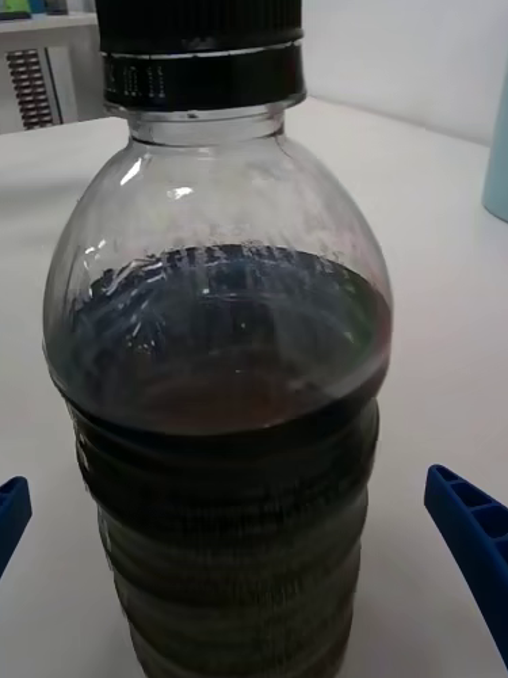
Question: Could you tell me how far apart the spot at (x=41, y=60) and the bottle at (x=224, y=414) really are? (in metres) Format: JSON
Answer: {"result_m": 2.762}

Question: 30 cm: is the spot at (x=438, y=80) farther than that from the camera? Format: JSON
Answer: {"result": true}

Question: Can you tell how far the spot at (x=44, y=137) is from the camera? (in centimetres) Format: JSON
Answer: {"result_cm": 75.6}

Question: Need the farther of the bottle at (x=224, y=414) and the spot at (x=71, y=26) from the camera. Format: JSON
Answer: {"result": "spot at (x=71, y=26)"}

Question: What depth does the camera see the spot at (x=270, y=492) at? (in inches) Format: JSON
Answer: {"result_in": 3.5}

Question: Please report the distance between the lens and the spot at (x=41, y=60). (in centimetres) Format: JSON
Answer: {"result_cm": 233.5}

